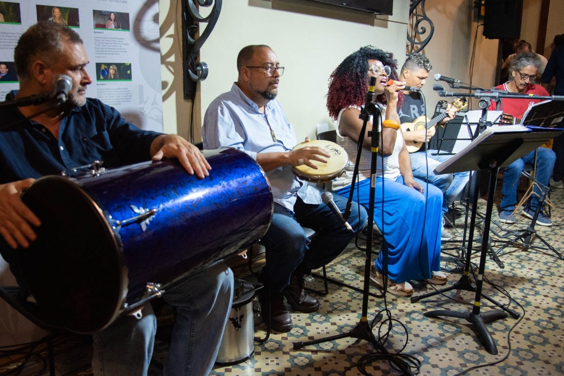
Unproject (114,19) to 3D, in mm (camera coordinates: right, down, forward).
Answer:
(-815, -819, 2213)

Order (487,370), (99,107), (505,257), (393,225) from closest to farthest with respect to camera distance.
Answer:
(99,107) < (487,370) < (393,225) < (505,257)

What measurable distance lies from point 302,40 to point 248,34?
0.58m

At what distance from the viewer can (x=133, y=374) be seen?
4.81 ft

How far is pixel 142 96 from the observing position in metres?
2.38

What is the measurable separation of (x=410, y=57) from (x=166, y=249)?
129 inches

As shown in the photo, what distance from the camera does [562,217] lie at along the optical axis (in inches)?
177

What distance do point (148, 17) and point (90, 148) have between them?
0.97 metres

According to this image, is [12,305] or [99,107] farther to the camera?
[99,107]

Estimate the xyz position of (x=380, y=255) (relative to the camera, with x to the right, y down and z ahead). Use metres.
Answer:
(0.63, 0.43, 2.97)

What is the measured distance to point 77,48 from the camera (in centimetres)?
157

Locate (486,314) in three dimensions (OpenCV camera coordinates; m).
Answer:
(1.11, 0.68, 2.55)

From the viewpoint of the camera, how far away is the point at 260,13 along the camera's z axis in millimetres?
3039

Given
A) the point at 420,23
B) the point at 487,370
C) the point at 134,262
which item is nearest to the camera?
the point at 134,262

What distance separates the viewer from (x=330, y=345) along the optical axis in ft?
7.53

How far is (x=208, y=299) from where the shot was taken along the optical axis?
1693 millimetres

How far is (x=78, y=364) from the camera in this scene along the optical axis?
6.82 feet

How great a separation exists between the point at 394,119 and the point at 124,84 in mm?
1530

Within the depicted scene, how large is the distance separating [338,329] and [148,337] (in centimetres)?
124

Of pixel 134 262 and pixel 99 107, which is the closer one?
pixel 134 262

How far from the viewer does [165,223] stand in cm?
130

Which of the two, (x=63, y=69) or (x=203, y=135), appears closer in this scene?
(x=63, y=69)

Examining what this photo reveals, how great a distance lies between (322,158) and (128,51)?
3.66 feet
